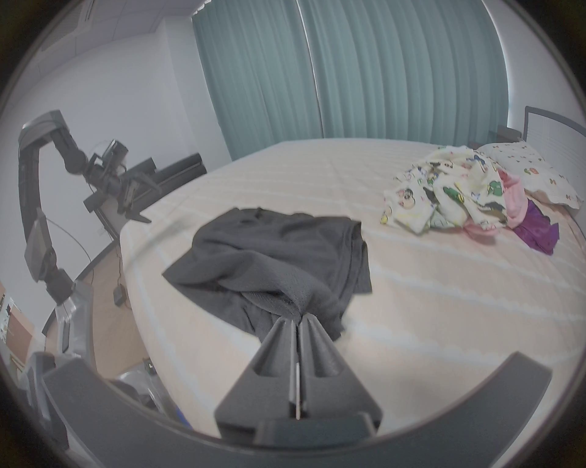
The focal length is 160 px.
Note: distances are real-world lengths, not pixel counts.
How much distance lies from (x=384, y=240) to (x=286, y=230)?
150 millimetres

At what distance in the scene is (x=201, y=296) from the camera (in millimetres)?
179

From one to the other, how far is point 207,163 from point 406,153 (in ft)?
7.966

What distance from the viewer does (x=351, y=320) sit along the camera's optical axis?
0.146 m

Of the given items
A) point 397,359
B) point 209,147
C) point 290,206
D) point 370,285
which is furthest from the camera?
point 209,147

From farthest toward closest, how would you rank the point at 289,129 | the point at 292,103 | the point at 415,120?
the point at 289,129
the point at 292,103
the point at 415,120

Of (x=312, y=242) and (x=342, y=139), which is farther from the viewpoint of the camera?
(x=342, y=139)

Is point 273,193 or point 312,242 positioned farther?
point 273,193

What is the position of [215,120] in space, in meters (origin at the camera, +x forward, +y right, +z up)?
(1.904, -1.148, 1.710)

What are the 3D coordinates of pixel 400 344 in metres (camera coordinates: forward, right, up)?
(0.114, 0.104, -0.106)

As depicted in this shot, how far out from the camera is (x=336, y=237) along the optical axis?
20.4cm

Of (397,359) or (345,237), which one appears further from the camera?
(345,237)

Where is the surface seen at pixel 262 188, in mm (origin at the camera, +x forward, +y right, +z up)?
(477, -93, 143)

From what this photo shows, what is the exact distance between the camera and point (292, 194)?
0.402 m

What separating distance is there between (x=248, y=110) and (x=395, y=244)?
222.3cm

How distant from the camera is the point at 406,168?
42.8 cm

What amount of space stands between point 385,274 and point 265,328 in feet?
0.509

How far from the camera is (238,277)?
6.28 inches

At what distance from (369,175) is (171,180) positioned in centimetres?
229.3

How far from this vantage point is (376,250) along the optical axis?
0.211 metres

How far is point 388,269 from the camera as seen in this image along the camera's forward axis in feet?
0.603

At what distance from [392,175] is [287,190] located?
309 mm

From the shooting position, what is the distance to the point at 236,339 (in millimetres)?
149
